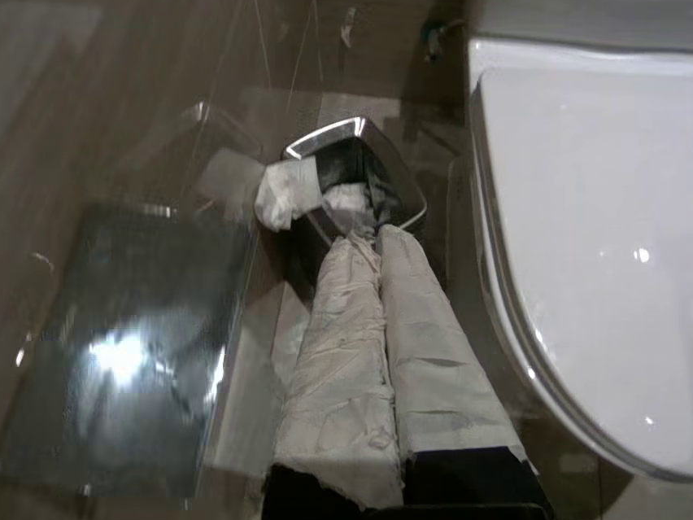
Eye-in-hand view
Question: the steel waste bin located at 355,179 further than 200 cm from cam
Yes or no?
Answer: No

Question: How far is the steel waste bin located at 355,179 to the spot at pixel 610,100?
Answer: 44.0 cm

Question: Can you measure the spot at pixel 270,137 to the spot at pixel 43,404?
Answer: 60.1 cm

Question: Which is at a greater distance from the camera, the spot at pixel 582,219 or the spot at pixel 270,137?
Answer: The spot at pixel 270,137

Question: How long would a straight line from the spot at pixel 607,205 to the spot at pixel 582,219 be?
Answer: 3.5 cm

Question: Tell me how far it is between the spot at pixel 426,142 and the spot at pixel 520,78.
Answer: 54.4 cm

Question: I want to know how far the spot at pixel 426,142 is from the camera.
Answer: 124.7 cm

